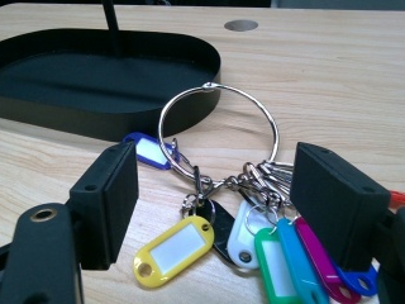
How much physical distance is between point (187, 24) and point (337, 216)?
1.356ft

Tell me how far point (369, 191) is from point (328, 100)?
0.670ft

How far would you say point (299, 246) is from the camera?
0.469 feet

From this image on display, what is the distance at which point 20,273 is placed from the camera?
4.9 centimetres

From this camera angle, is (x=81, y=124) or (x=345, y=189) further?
(x=81, y=124)

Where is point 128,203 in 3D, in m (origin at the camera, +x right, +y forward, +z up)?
(-0.025, 0.090, -0.017)

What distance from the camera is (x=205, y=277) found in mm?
142

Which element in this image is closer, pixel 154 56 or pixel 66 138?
pixel 66 138

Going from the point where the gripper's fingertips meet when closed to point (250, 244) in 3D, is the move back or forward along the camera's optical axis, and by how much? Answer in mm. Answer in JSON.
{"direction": "forward", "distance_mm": 36}

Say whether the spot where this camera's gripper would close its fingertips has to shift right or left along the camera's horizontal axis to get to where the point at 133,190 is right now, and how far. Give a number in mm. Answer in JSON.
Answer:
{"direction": "left", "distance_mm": 29}

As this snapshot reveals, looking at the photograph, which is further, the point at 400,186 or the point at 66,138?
the point at 66,138

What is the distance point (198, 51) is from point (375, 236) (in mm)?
269

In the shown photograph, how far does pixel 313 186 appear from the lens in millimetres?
90

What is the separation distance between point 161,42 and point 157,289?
0.269m

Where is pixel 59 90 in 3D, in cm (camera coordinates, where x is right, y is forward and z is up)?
(-15.6, 29.3, 6.7)

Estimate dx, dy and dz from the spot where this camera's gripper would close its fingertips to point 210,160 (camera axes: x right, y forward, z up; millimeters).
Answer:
(1, 93, 0)

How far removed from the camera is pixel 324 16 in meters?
0.410

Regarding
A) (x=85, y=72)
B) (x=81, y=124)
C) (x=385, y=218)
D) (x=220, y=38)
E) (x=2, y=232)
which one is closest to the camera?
(x=385, y=218)

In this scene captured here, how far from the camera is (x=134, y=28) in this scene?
0.429 metres

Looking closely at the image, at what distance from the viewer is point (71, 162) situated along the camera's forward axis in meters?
0.211

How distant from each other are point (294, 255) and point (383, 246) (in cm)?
7.4

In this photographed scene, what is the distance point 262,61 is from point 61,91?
226mm

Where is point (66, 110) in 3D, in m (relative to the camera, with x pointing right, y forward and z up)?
(-0.110, 0.218, 0.033)

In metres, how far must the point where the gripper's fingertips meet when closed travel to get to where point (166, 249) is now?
0.061

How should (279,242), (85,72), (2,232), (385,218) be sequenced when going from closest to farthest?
1. (385,218)
2. (279,242)
3. (2,232)
4. (85,72)

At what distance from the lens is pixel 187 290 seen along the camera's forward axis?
138mm

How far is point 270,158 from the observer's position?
19.4cm
